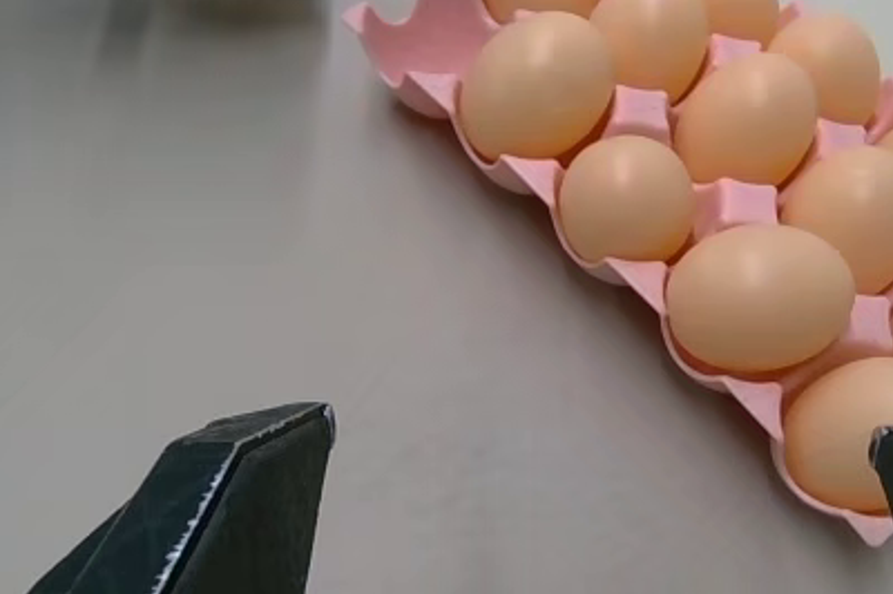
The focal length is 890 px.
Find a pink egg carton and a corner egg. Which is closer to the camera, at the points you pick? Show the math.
Pink egg carton: pixel (423, 52), depth ~ 30.5 cm
Corner egg: pixel (536, 90), depth ~ 25.4 cm
Comparison: 25.4 < 30.5
Closer: corner egg
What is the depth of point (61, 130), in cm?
27.9
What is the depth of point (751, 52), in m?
0.292
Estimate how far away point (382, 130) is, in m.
0.301
